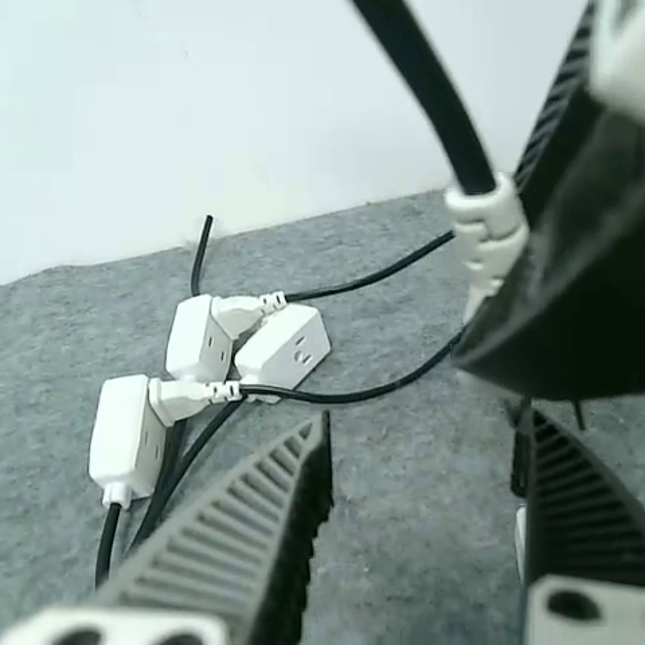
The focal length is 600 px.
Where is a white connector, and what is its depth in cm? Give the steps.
Location: (290, 343)
Edges: (250, 384), (319, 314)
Apparent size = sqrt((319 - 250)^2 + (384 - 314)^2) = 98 px
Physical size ≈ 5.1 cm
Depth = focal length * physical size / apparent size = 600 * 5.1 / 98 = 31.2 cm
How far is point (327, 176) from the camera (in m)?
0.454
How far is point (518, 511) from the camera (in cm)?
24.1
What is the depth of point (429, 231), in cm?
43.3
